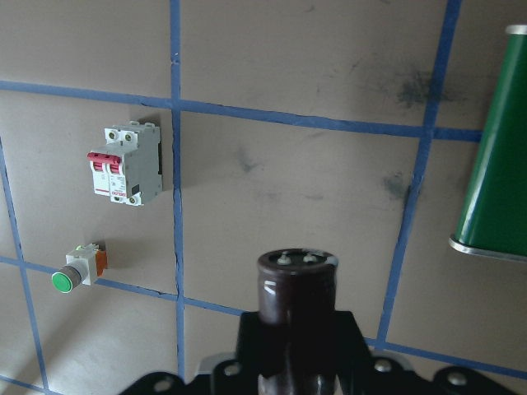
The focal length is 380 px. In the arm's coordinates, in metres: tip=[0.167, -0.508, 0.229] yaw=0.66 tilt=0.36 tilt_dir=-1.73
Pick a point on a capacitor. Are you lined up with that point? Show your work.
Capacitor: pixel (296, 288)
Going straight down, the gripper lands at: (295, 335)
Error right in the image ≈ 0.004 m
Error up in the image ≈ 0.034 m
Image right, in the arm's axes = (cos(yaw), sin(yaw)) = (cos(0.66), sin(0.66)) = (0.790, 0.613)
Image up, in the arm's axes = (-sin(yaw), cos(yaw)) = (-0.613, 0.790)
Move = error right * image right + error up * image up = 0.004 * (0.790, 0.613) + 0.034 * (-0.613, 0.790) = (-0.018, 0.029) m
Goal = tip + move = (0.167, -0.508) + (-0.018, 0.029) = (0.149, -0.479) m
Distance to move = sqrt((-0.018)^2 + 0.029^2) = 0.034 m
Lined up (within 0.02 m)? 0.034 >= 0.02, so no
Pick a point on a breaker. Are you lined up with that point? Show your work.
Breaker: pixel (125, 164)
Going straight down, the gripper lands at: (295, 335)
Error right in the image ≈ -0.189 m
Error up in the image ≈ 0.022 m
Image right, in the arm's axes = (cos(yaw), sin(yaw)) = (cos(0.66), sin(0.66)) = (0.790, 0.613)
Image up, in the arm's axes = (-sin(yaw), cos(yaw)) = (-0.613, 0.790)
Move = error right * image right + error up * image up = -0.189 * (0.790, 0.613) + 0.022 * (-0.613, 0.790) = (-0.163, -0.098) m
Goal = tip + move = (0.167, -0.508) + (-0.163, -0.098) = (0.004, -0.606) m
Distance to move = sqrt((-0.163)^2 + (-0.098)^2) = 0.190 m
Lined up (within 0.02 m)? 0.190 >= 0.02, so no
